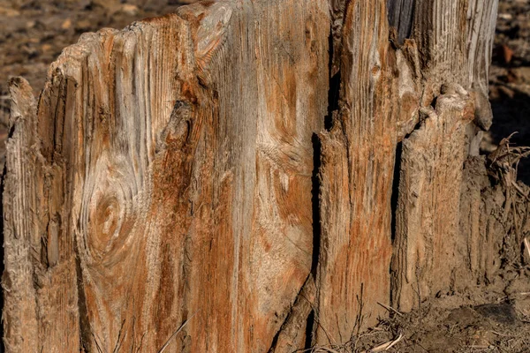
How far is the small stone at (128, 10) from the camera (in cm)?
887.5
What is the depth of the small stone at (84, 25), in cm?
840.6
